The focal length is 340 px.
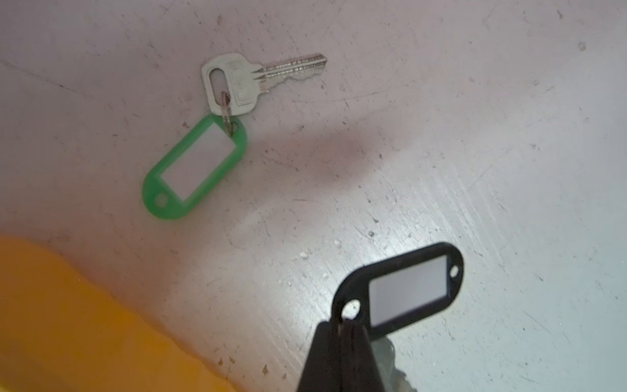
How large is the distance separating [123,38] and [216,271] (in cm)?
9.6

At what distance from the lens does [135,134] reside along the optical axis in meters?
0.140

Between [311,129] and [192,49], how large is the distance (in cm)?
5.8

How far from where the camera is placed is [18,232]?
140 millimetres

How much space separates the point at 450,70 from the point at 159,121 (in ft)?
0.435

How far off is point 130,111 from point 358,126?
3.73 inches

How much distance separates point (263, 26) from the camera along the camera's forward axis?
13.9 cm

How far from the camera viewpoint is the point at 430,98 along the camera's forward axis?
6.18 inches

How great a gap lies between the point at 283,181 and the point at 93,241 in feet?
0.255

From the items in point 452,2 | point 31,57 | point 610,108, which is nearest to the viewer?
point 31,57

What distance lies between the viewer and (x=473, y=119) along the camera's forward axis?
0.163 m

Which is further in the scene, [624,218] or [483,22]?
[624,218]

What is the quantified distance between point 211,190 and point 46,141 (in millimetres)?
62

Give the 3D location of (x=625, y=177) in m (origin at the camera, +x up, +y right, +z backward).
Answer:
(0.010, 0.179, -0.185)

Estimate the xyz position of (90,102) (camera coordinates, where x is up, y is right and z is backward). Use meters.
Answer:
(0.035, -0.086, -0.135)

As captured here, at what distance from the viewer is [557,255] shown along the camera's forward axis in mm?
185

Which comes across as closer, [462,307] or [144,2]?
[144,2]

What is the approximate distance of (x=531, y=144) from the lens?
0.171 meters

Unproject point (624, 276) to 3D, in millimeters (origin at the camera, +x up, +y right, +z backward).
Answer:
(-44, 184, -197)

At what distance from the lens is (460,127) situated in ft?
0.532

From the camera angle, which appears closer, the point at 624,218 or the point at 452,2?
the point at 452,2

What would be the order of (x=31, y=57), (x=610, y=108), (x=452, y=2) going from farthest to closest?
(x=610, y=108), (x=452, y=2), (x=31, y=57)

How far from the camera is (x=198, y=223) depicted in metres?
0.150
